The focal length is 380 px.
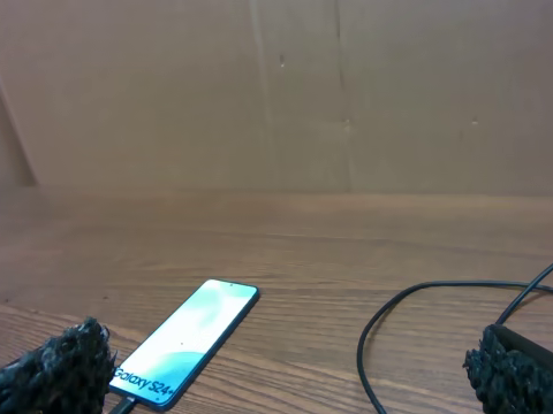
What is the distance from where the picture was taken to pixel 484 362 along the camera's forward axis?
0.296ft

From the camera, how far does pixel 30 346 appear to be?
1.354 feet

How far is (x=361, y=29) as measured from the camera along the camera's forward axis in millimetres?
541

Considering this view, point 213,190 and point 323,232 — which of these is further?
point 213,190

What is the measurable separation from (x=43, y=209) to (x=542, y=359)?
36.84 inches

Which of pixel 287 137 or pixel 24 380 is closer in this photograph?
pixel 24 380

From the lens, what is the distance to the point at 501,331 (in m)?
0.084

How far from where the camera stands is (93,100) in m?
0.812

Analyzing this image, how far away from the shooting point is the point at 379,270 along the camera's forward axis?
0.429 m

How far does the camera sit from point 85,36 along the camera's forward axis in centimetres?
75.3

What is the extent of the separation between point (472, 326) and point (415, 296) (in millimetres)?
63

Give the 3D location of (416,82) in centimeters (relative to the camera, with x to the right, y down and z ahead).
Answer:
(20.7, -18.5, 53.7)

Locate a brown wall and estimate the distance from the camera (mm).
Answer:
[338, 92], 591 mm

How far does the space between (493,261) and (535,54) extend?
28.4cm

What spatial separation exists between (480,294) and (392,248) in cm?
12.4

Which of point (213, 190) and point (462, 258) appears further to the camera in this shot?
point (213, 190)

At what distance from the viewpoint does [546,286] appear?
35.2 centimetres

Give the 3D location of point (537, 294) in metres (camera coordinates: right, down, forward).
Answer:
(0.257, 0.087, 0.350)
